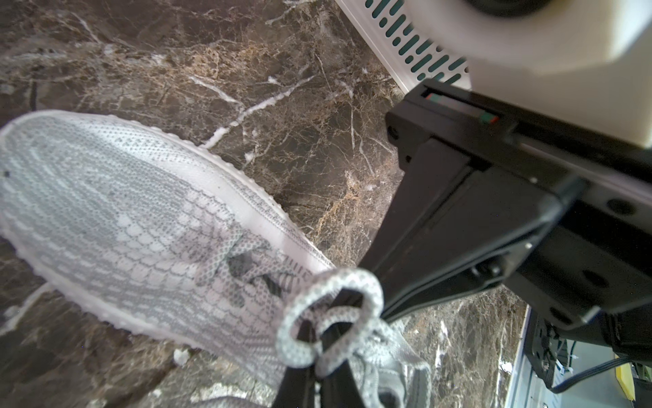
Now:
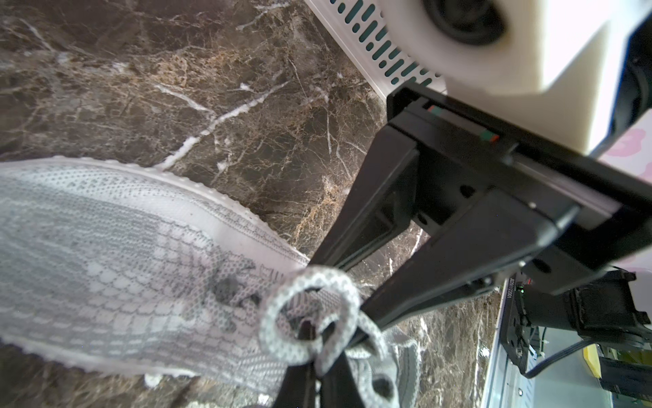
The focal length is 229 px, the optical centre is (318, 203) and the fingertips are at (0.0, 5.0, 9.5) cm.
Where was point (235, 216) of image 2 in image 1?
[258, 199]
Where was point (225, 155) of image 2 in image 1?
[253, 147]
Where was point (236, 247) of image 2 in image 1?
[256, 227]
